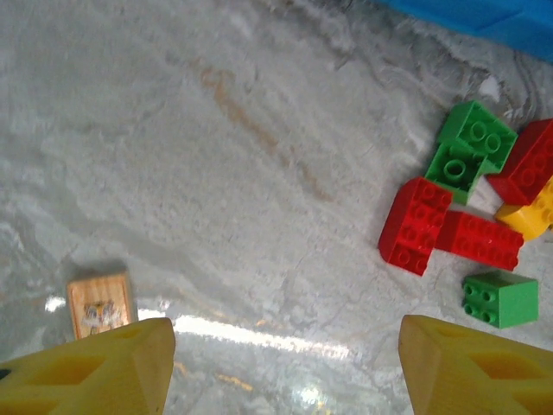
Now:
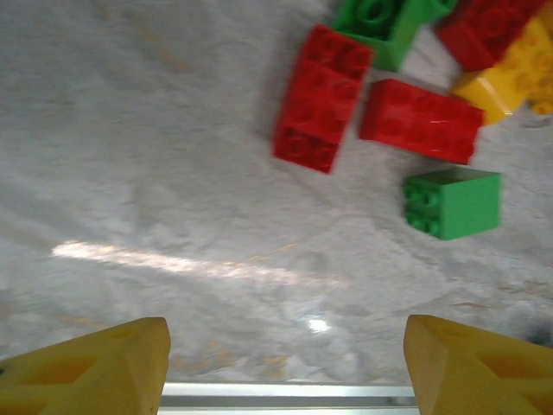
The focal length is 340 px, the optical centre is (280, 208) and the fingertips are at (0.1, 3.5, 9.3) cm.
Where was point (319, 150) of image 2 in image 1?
[417, 260]
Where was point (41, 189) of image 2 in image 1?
[225, 277]
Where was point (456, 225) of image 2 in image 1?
[508, 317]
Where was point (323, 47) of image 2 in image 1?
[424, 192]
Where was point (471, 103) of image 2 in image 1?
[512, 227]
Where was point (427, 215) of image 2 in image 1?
[483, 308]
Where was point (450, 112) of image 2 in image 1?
[500, 235]
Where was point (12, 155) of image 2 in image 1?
[213, 253]
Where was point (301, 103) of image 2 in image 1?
[407, 228]
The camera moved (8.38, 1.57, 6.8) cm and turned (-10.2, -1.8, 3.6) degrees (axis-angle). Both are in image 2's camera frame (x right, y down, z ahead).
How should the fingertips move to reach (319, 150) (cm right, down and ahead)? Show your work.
In image 1: (417, 260)
Lens distortion: small
With the camera's turn undone = (417, 260) rotated by (10.2, 1.8, -3.6) degrees = (429, 190)
Disparity in x = 429 − 319 = 110 px
Pixels from centre = 429 − 280 = 149 px
Depth = (focal length × move right − pixels from centre × move ahead) ÷ disparity = (340 × 8.38 − 149 × 6.8) ÷ 110 = (2849.2 − 1013.2) ÷ 110 = 1836 ÷ 110 = 16.7 cm
Right of the camera = (x − centre x) × depth ÷ focal length = (319 − 280) × 16.7 ÷ 340 = 1.9 cm
Down from the camera = (y − centre y) × depth ÷ focal length = (150 − 208) × 16.7 ÷ 340 = -2.8 cm
Offset = (right, down, depth) − fingertips = (1.9, -2.8, 16.7) − (0.1, 3.5, 9.3) = (1.8, -6.3, 7.4) cm
Would the fingertips close on that exact spot? no
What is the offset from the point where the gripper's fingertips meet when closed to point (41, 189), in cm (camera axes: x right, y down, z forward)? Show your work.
In image 1: (225, 277)
Lens distortion: small
With the camera's turn undone = (225, 277) rotated by (10.2, 1.8, -3.6) degrees = (239, 218)
Disparity in x = 239 − 41 = 198 px
Pixels from centre = 239 − 280 = -41 px
Depth = (focal length × move right − pixels from centre × move ahead) ÷ disparity = (340 × 8.38 − (-41) × 6.8) ÷ 198 = (2849.2 − (-278.8)) ÷ 198 = 3128 ÷ 198 = 15.8 cm
Right of the camera ≈ -11.3 cm
Down from the camera ≈ -0.9 cm
Offset = (right, down, depth) − fingertips = (-11.3, -0.9, 15.8) − (0.1, 3.5, 9.3) = (-11.4, -4.4, 6.5) cm
Would the fingertips close on that exact spot? no
